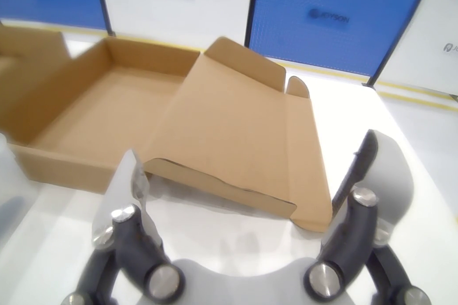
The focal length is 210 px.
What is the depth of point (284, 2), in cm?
194.0
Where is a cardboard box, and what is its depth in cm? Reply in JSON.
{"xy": [213, 122], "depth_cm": 33.3}
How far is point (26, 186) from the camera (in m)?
0.264
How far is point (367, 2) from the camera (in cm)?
191.8
